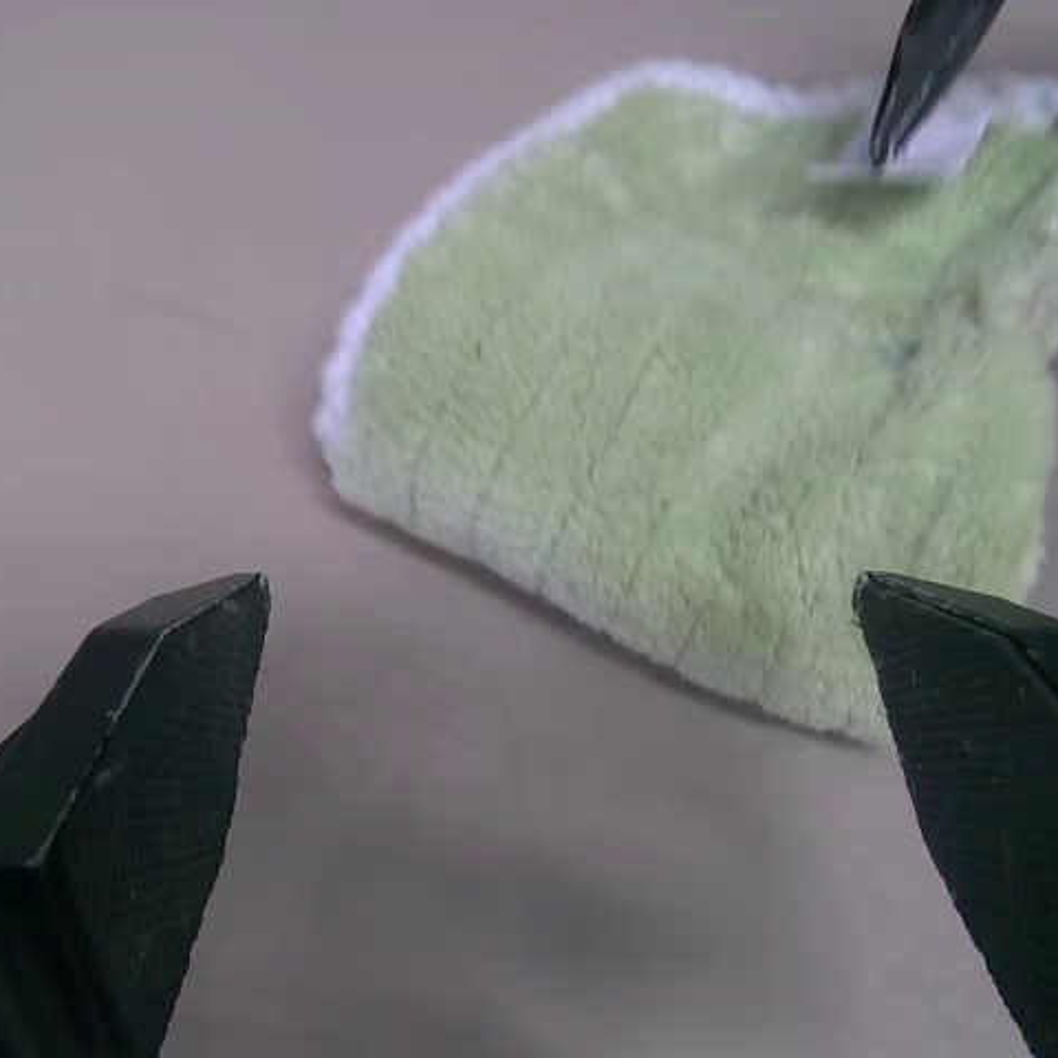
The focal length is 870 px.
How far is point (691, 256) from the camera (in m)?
0.175
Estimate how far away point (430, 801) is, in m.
0.127
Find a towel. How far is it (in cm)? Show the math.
Location: (748, 419)
Opposite edges: (374, 269), (1055, 434)
Size in pixels = sqrt((1055 - 374)**2 + (434 - 269)**2) = 701 px
Actual size ~ 12.4 cm
Depth = focal length * actual size / size in pixels = 870 * 12.4 / 701 = 15.4 cm
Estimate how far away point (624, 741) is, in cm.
13.6
